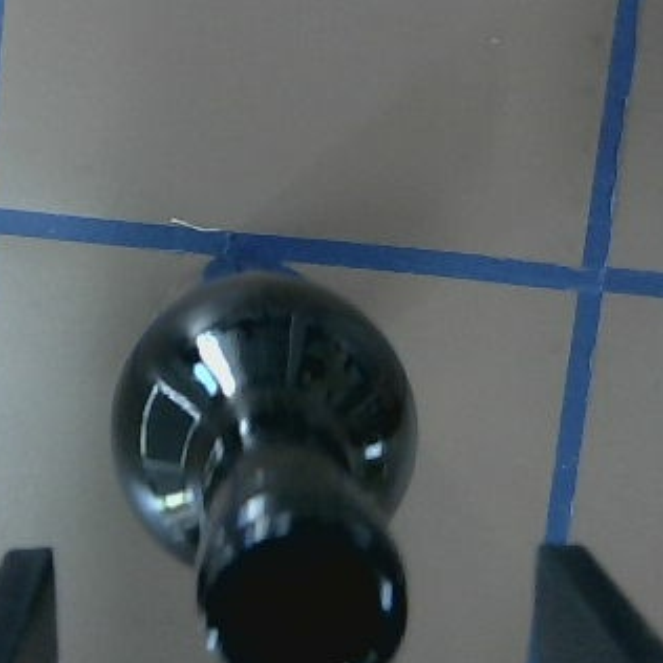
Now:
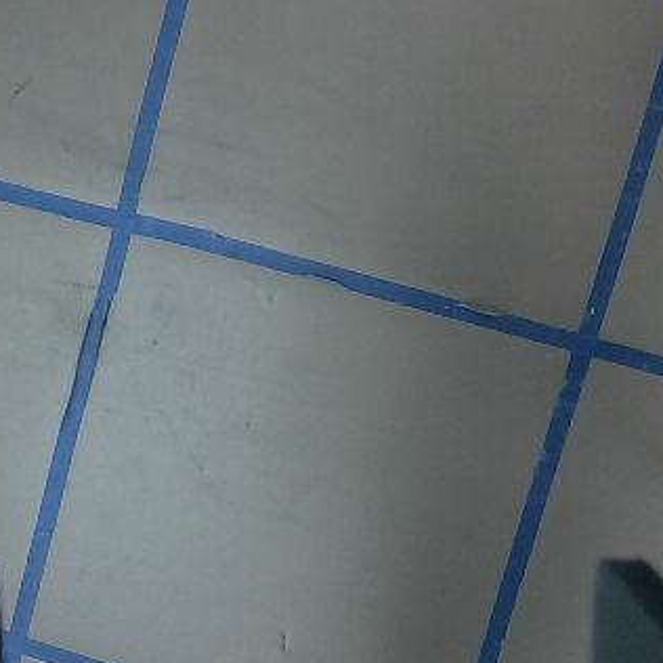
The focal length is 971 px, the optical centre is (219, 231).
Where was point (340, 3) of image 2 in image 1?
out of view
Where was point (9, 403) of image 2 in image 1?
out of view
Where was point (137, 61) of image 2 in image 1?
out of view
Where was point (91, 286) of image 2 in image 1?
out of view
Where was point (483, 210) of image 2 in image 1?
out of view
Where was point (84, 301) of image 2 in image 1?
out of view
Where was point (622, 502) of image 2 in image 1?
[59, 412]
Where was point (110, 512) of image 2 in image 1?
out of view
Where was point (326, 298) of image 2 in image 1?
out of view
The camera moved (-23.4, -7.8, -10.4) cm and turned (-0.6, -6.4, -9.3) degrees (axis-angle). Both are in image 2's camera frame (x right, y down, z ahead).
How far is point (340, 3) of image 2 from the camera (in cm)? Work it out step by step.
Same point in image 1: out of view, so can't triangulate
Depth by eye: about 48.5 cm
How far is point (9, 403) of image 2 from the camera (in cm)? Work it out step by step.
Same point in image 1: out of view, so can't triangulate
Depth by eye: about 51.7 cm
